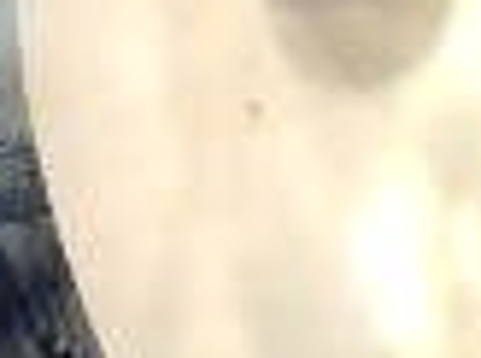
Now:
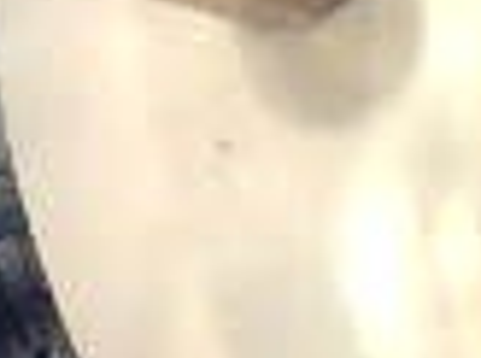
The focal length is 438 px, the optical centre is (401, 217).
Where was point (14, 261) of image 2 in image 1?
[21, 246]
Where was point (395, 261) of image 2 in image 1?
[414, 230]
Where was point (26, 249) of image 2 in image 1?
[34, 232]
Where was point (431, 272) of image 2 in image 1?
[449, 242]
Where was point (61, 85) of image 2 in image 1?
[87, 55]
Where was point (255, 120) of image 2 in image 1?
[281, 89]
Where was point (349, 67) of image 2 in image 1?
[375, 40]
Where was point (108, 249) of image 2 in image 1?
[127, 217]
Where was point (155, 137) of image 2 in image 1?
[180, 106]
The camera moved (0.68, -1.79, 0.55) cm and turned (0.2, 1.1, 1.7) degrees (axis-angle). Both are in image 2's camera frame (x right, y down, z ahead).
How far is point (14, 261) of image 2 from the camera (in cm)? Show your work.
In image 1: (21, 246)
Lens distortion: too large to triangulate
Estimated depth ≈ 143.6 cm
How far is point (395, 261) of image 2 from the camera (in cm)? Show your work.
In image 1: (414, 230)
Lens distortion: small
Corrected for the turn = (414, 230) rotated by (-0.2, -1.1, -1.7) degrees = (406, 231)
Shift in y = 231 - 261 = -30 px
Pixels from centre = 231 - 217 = 14 px
Depth = (focal length * move down - pixels from centre * move ahead) / shift = (438 * (-1.79) - 14 * 0.55) / (-30) = (-784.02 - 7.7) / (-30) = -791.72 / (-30) = 26.4 cm
